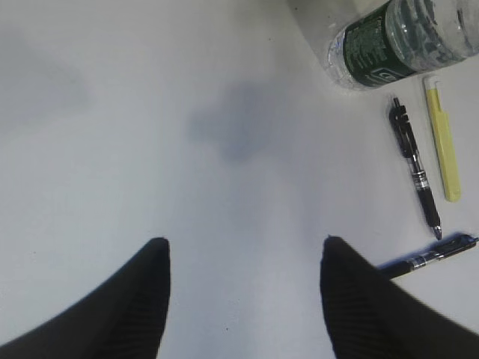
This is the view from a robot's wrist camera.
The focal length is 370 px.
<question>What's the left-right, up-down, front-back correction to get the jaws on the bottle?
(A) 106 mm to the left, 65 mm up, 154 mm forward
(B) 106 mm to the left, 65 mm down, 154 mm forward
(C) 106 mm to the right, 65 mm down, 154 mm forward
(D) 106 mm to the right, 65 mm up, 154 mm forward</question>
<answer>D</answer>
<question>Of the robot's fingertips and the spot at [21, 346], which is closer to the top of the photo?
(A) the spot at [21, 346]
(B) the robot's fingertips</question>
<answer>B</answer>
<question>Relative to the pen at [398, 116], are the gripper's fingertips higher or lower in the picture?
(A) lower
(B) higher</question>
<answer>A</answer>
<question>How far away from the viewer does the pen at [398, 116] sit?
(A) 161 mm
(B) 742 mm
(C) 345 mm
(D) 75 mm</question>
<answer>C</answer>
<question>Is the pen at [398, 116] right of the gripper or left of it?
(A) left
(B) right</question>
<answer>B</answer>
